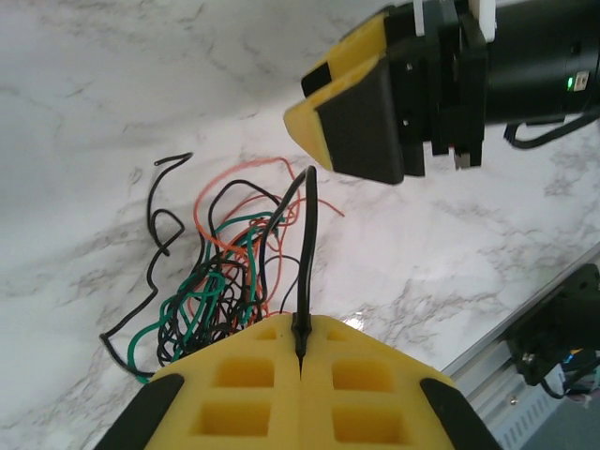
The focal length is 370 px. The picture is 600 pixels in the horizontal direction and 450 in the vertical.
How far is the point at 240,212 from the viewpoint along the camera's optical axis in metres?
0.299

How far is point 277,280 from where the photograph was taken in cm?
30.5

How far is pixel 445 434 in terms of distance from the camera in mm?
52

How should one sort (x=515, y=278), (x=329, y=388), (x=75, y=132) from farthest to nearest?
(x=515, y=278), (x=75, y=132), (x=329, y=388)

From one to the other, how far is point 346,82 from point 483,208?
321 millimetres

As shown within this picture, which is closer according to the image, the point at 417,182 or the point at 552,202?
the point at 417,182

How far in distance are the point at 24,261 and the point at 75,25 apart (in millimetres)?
172

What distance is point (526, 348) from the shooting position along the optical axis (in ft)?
1.342

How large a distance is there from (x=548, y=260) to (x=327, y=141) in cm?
42.1

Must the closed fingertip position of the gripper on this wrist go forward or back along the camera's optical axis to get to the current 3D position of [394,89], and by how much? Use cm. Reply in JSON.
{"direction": "forward", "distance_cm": 6.5}

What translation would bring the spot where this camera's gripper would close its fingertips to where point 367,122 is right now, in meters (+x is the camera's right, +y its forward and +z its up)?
(0.030, 0.072, 0.076)

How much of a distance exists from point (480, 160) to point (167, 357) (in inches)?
9.16

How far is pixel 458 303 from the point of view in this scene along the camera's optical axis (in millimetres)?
386

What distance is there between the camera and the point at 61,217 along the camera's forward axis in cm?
24.6

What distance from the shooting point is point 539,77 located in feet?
0.524

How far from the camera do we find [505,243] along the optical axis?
0.429 metres

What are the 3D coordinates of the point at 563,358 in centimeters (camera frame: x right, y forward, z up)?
(31.9, 43.4, -16.1)

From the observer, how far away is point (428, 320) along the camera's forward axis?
36.6cm

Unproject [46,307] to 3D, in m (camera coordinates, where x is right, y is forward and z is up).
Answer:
(-0.164, 0.236, -0.054)

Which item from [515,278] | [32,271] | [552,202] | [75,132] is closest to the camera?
[32,271]

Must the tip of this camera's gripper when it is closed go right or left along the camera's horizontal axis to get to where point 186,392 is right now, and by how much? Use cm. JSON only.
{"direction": "left", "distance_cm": 2.0}

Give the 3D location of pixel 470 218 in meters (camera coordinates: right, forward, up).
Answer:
(0.193, 0.409, 0.006)

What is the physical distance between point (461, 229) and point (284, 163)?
0.216 meters

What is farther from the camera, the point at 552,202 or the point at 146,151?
the point at 552,202

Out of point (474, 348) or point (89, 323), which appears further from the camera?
point (474, 348)

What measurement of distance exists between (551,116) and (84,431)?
325mm

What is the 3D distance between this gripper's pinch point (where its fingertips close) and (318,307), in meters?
0.227
